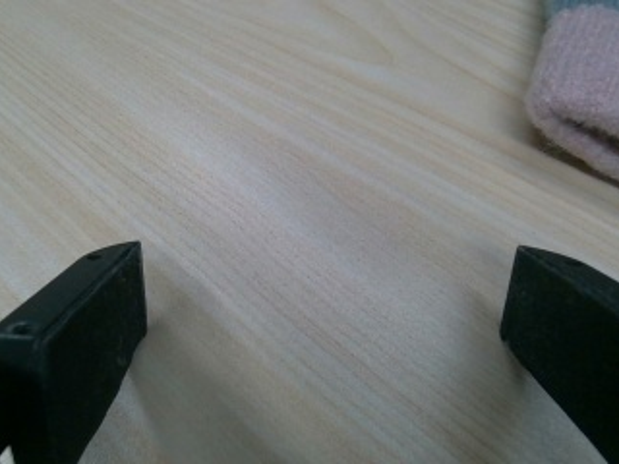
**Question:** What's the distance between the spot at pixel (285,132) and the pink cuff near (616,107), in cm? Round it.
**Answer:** About 9cm.

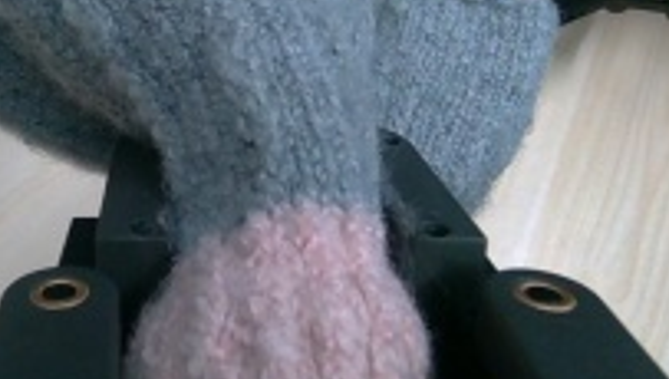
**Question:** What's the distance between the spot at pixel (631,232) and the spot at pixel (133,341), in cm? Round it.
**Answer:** About 27cm.

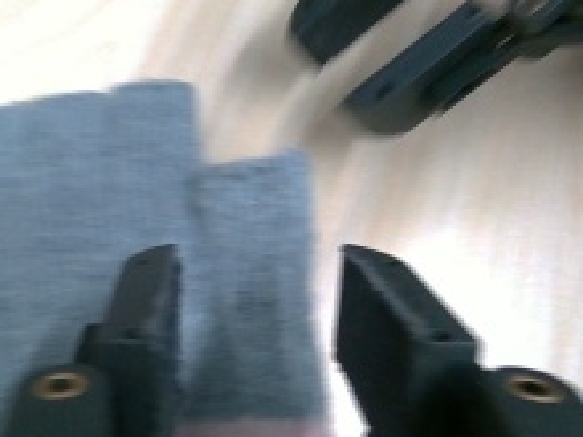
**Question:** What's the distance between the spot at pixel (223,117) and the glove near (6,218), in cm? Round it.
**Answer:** About 8cm.

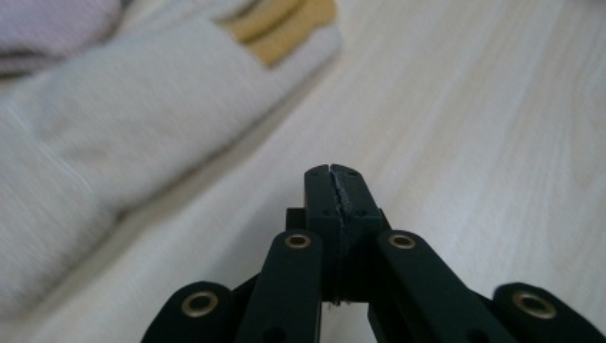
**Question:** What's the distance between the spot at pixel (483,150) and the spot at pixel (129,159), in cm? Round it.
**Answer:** About 16cm.

